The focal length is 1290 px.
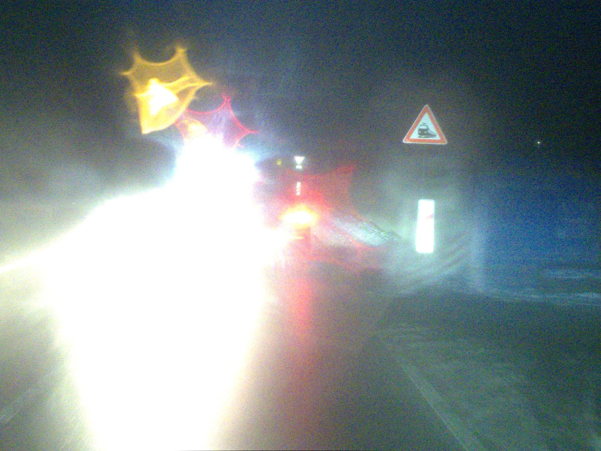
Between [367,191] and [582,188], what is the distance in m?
4.02

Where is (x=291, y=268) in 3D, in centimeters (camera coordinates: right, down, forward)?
(-17, 81, 2466)

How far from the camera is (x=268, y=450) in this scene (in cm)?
788

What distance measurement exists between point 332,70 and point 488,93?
2.98 metres

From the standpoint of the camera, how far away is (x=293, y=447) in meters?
7.99

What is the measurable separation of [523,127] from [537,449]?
55.2ft

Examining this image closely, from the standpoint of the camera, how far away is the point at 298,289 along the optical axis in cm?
2465

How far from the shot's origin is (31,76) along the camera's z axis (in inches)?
965

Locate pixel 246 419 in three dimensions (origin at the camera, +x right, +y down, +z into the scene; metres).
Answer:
(-0.37, 1.32, 8.83)

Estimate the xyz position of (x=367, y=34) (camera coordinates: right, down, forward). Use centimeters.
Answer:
(127, -359, 2442)

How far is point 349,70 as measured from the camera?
79.9 ft

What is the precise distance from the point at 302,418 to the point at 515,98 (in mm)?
16088

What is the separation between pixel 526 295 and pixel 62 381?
438 inches

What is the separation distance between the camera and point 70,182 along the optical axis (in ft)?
197

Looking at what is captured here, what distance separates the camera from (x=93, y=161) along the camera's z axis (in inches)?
2378

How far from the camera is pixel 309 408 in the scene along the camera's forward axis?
31.4 feet

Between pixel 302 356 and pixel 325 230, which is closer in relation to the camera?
pixel 302 356

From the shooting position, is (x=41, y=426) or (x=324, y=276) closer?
(x=41, y=426)

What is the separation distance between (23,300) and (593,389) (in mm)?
15923

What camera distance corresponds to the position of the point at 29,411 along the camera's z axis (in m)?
9.09

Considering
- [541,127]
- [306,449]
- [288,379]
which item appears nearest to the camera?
[306,449]

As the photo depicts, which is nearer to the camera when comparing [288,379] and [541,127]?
[288,379]

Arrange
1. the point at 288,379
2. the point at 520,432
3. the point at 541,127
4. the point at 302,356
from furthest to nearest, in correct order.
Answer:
the point at 541,127, the point at 302,356, the point at 288,379, the point at 520,432
